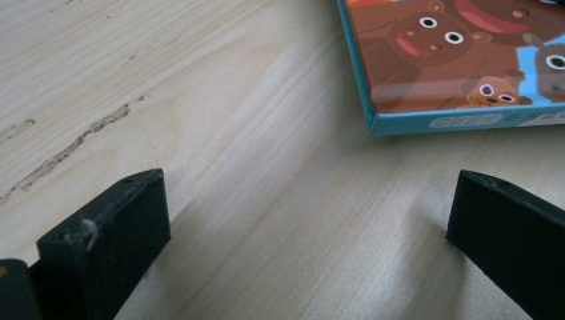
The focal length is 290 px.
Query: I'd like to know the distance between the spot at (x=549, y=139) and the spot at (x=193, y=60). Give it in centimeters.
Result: It comes to 15.1 cm.
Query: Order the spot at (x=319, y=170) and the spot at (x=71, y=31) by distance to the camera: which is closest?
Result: The spot at (x=319, y=170) is nearer.
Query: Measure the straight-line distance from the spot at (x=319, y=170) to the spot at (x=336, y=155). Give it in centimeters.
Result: ~0.9 cm
